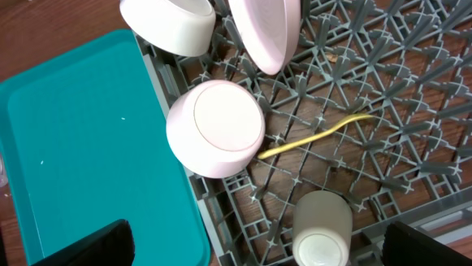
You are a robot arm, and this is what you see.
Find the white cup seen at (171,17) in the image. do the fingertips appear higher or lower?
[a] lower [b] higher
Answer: [a]
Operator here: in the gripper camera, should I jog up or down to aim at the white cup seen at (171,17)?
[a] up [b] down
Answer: [a]
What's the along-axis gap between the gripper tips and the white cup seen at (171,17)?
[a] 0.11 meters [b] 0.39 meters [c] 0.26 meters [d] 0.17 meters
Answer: [c]
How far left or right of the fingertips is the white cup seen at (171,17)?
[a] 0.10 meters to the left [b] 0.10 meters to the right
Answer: [a]
